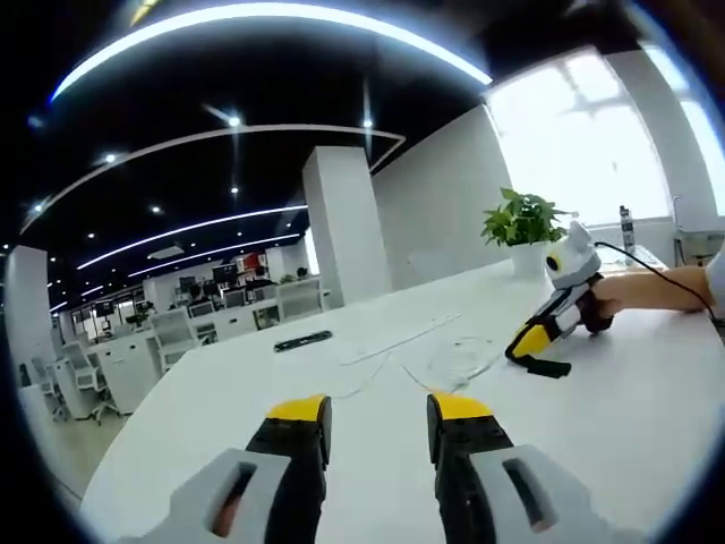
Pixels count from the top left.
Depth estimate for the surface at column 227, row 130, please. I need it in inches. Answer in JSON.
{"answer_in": 72.8}

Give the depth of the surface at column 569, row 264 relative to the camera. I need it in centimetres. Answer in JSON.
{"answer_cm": 23.8}

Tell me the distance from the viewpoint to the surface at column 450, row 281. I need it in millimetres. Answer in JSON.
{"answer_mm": 1091}

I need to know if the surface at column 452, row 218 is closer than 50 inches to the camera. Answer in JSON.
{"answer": false}

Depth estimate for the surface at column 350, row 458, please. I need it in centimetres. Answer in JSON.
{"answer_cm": 16.8}

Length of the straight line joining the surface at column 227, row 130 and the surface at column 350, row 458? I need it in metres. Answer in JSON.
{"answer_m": 2.946}

